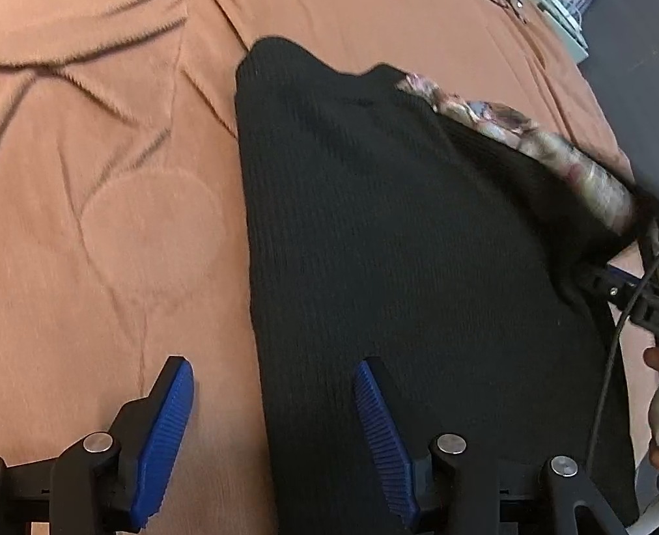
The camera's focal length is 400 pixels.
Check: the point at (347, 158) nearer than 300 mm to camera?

yep

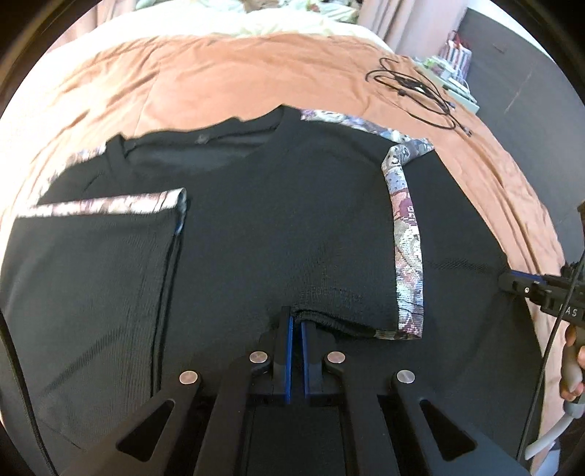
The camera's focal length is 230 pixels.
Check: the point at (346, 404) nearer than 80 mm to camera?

yep

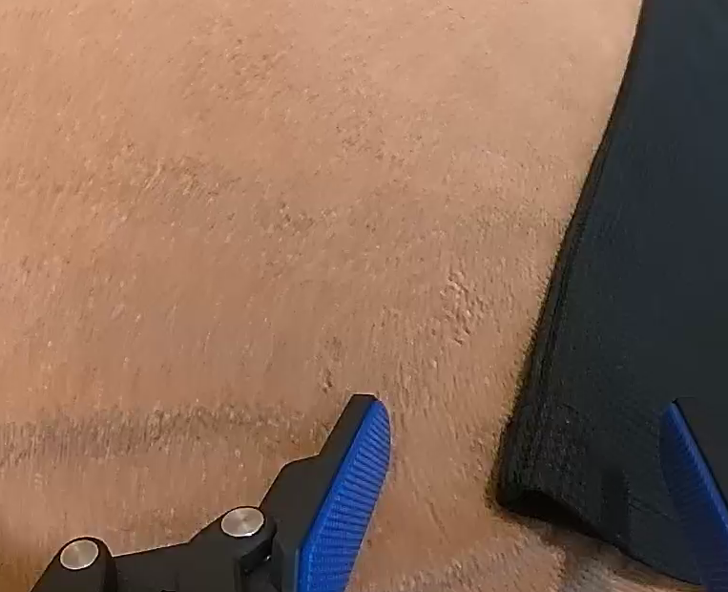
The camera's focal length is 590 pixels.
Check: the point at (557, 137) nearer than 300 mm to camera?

yep

